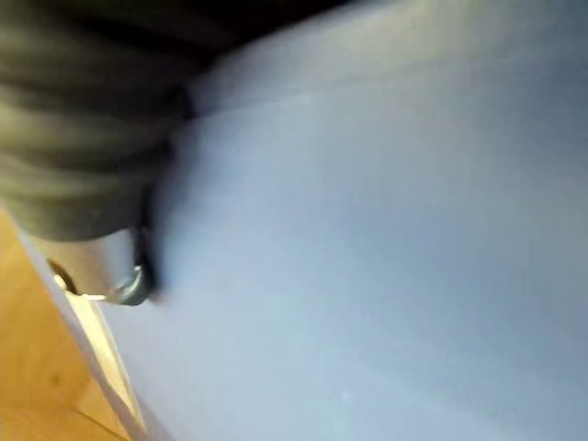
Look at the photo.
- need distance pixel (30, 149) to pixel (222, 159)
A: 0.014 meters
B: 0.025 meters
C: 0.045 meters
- C: 0.045 meters
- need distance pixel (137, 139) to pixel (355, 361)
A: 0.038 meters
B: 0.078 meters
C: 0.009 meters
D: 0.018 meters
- B: 0.078 meters
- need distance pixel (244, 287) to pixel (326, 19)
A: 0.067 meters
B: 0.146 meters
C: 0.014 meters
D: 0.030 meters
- A: 0.067 meters
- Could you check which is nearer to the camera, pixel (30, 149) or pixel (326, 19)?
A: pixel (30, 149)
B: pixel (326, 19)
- B: pixel (326, 19)
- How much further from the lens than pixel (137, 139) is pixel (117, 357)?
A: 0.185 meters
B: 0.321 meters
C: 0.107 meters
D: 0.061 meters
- C: 0.107 meters
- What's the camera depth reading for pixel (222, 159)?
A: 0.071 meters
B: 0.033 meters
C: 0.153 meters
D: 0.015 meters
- A: 0.071 meters
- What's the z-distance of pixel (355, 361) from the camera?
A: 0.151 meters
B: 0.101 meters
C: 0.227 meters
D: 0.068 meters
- D: 0.068 meters
